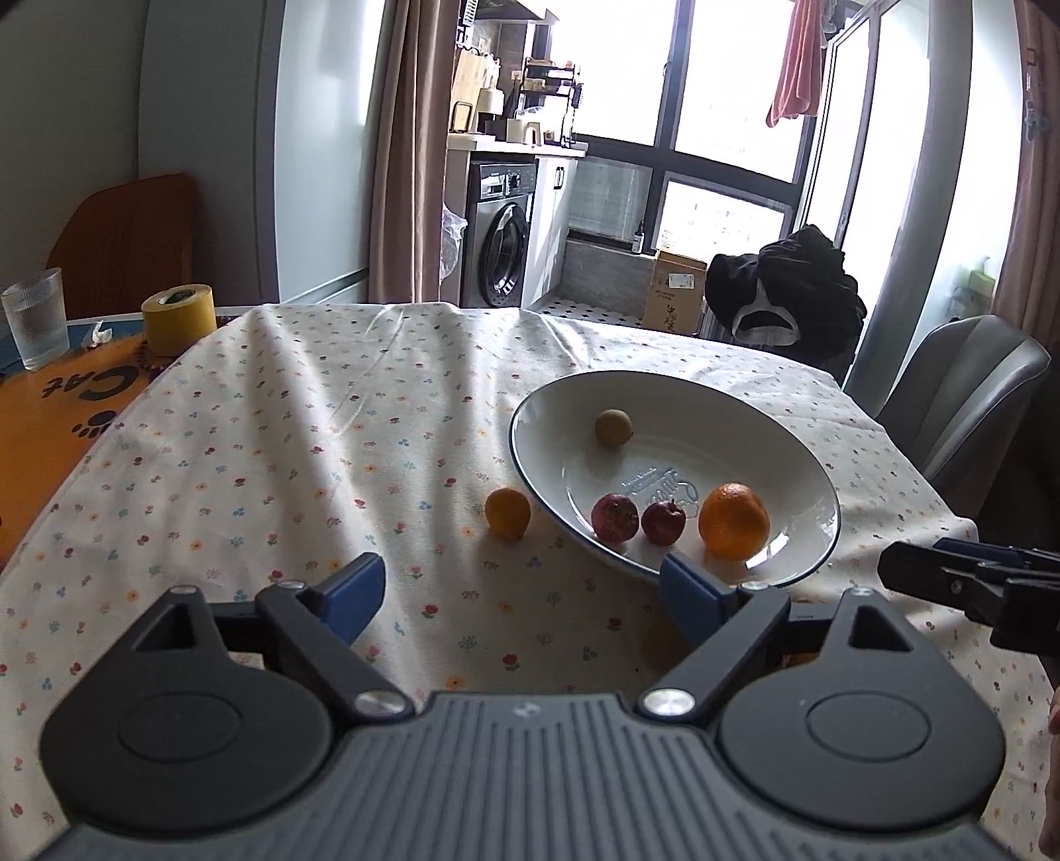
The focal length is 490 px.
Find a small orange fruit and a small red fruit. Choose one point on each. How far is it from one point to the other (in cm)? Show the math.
Small orange fruit: at (734, 521), depth ≈ 24.1 cm
Small red fruit: at (616, 521), depth ≈ 25.1 cm
Difference across the image ≈ 6.3 cm
Depth difference = 25.1 - 24.1 = 1.0 cm
Total distance = √(difference across the image² + depth difference²) = √(6.3² + 1.0²) = 6.4 cm
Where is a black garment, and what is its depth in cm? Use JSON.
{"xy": [800, 270], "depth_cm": 105.9}
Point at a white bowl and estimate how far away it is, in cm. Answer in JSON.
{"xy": [697, 438], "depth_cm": 34.4}
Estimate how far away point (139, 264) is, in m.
0.748
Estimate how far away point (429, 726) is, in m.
0.055
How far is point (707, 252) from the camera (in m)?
2.616
